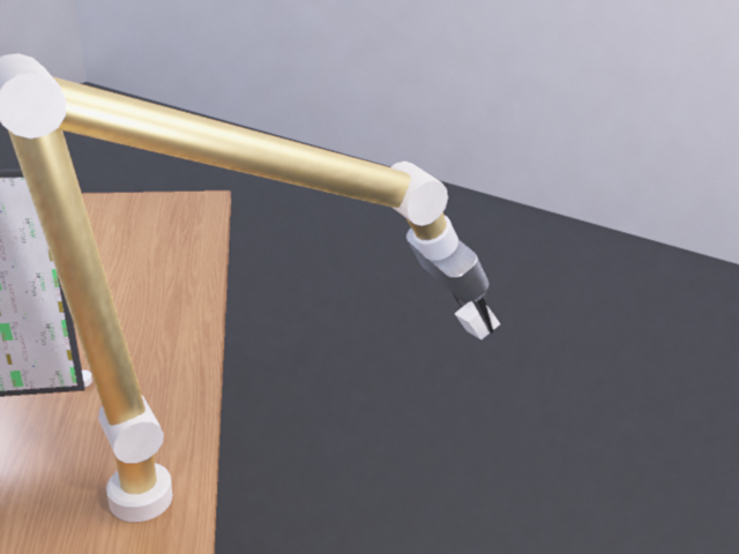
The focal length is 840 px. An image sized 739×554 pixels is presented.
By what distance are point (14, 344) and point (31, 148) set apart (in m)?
0.42

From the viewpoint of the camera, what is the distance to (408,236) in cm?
121.6

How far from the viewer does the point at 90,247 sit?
892 millimetres

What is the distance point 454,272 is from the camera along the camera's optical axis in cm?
113.8

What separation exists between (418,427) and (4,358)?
4.926 feet

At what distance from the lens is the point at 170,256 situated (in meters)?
1.68

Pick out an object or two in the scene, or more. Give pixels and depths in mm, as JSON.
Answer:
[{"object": "block", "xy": [475, 320], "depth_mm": 1274}]

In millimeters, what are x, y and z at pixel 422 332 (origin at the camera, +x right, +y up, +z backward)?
(180, -192, -2878)

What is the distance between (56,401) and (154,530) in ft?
1.06

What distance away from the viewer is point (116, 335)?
0.96 meters

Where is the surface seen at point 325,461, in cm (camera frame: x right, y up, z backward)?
(-12.3, -51.1, -232.4)

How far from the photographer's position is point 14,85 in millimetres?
763

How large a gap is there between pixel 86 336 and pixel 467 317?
0.58m

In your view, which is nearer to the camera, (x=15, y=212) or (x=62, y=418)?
(x=15, y=212)

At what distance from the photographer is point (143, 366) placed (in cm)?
136.9

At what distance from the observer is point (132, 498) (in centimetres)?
107.5

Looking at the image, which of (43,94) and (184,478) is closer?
(43,94)

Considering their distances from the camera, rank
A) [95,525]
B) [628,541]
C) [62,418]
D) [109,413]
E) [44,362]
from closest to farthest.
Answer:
[109,413]
[95,525]
[44,362]
[62,418]
[628,541]
